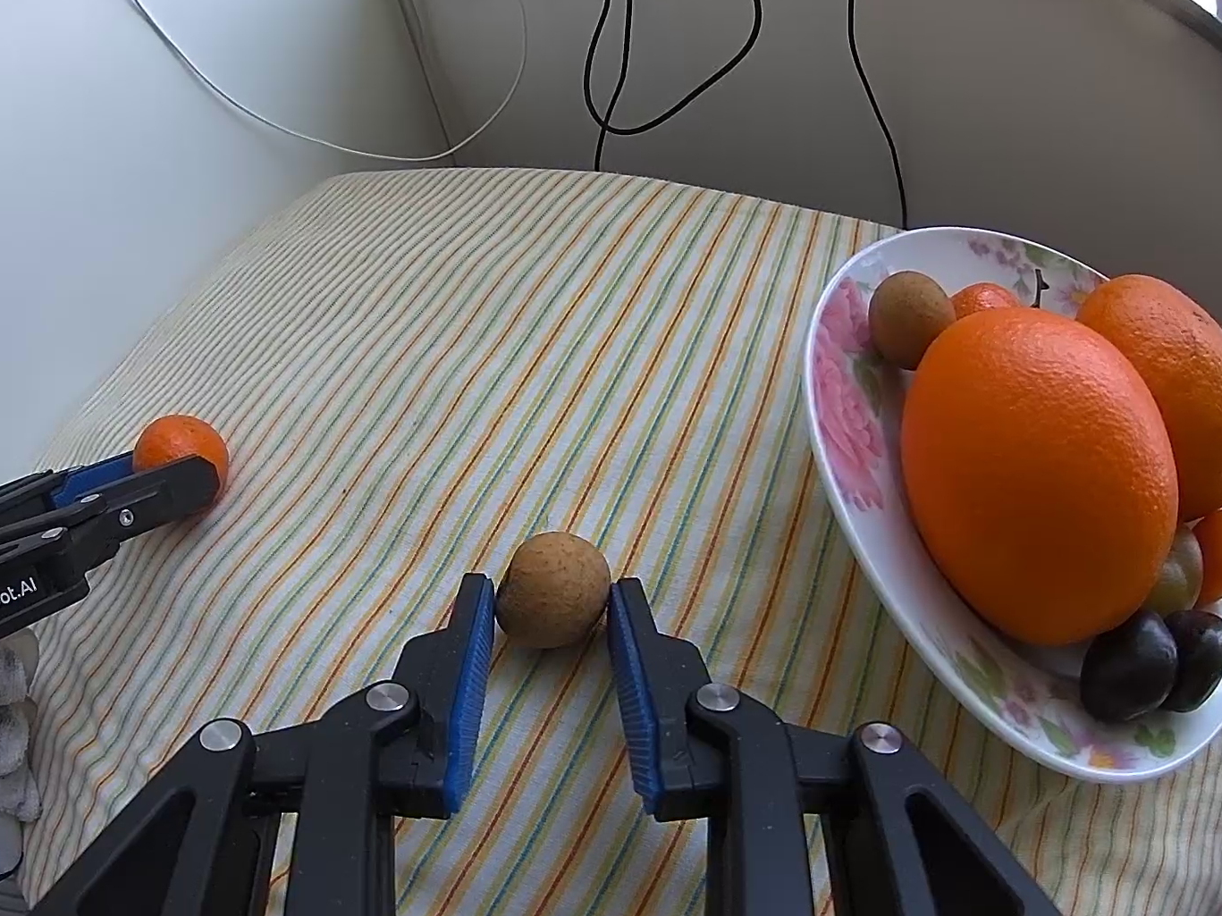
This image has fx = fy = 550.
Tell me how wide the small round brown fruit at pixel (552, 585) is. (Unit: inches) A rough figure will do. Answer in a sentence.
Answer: Measured across, the small round brown fruit at pixel (552, 585) comes to 1 in.
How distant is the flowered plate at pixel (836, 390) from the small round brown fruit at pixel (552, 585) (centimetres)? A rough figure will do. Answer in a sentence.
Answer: Measured in 3D, the distance from the small round brown fruit at pixel (552, 585) to the flowered plate at pixel (836, 390) is 8 cm.
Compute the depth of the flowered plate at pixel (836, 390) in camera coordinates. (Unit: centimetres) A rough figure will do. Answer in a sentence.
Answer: Relative to the camera, the flowered plate at pixel (836, 390) sits at a depth of 12 cm.
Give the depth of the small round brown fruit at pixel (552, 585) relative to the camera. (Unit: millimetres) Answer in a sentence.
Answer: Seen from the camera, the small round brown fruit at pixel (552, 585) lies at a depth of 113 mm.
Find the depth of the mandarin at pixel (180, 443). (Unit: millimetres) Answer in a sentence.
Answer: The camera sees the mandarin at pixel (180, 443) at a depth of 163 mm.
